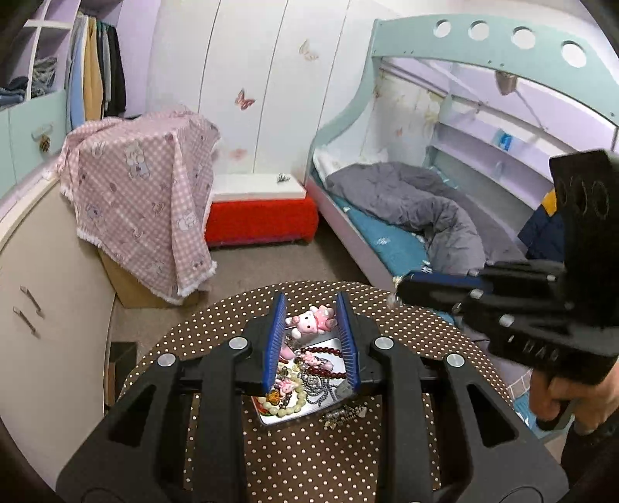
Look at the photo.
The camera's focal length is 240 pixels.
How far off is pixel (371, 187) from whoever took this picture, in m? Digits only.
=> 1.32
How do pixel (203, 184) and pixel (327, 118) compare, which is closer to the camera?
=> pixel (203, 184)
Can you tell how far pixel (452, 293) is from the camera, in m? Digits only.
=> 0.11
Depth estimate for pixel (440, 79), please. In m, please. Digits only.
=> 1.44
What is the distance between the camera and pixel (248, 149), in m? Digits only.
=> 1.43
